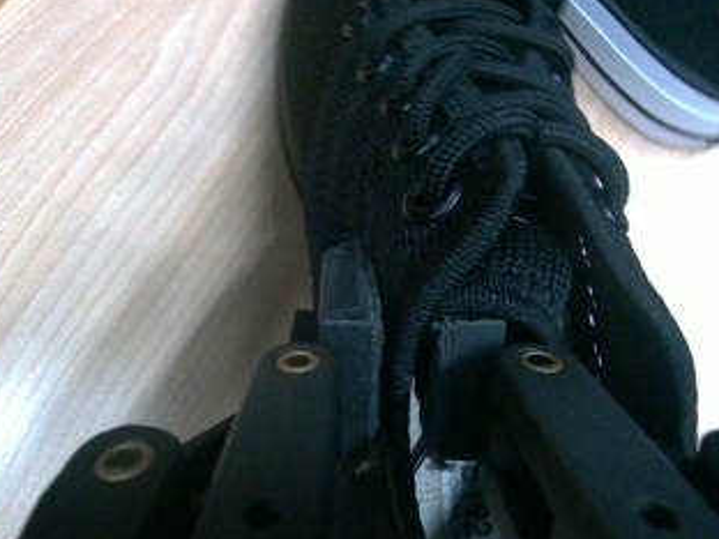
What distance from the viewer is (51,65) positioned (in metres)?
0.19

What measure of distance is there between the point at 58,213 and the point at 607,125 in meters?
0.21

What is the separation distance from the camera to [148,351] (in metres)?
0.17

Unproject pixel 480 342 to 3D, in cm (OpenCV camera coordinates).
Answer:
(1.9, 1.2, 8.1)

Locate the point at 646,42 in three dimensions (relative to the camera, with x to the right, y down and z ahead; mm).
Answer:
(101, -80, 177)

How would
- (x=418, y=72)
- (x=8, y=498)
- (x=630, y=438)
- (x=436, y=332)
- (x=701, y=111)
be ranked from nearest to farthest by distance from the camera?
1. (x=630, y=438)
2. (x=436, y=332)
3. (x=418, y=72)
4. (x=8, y=498)
5. (x=701, y=111)

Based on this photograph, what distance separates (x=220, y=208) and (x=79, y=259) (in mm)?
52

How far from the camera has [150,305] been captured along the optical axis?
0.570 ft

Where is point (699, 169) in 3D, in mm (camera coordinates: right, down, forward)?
(137, -41, 205)

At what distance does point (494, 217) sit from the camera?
0.09 metres

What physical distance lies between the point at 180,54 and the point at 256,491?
0.19 metres

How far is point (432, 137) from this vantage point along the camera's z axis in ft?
0.31

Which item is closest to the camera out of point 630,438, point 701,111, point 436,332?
point 630,438

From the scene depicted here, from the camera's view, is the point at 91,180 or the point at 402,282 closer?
the point at 402,282

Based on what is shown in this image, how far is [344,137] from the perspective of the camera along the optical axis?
0.383 feet

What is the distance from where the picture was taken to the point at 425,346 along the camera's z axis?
8.4 cm

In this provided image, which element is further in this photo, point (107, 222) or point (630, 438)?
point (107, 222)

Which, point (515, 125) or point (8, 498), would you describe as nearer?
point (515, 125)

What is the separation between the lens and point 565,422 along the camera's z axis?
62 mm

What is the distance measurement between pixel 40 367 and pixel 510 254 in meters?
0.16

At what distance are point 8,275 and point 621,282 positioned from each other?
0.19 m

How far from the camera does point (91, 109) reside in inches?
7.26

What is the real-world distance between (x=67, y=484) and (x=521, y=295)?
7.0 centimetres
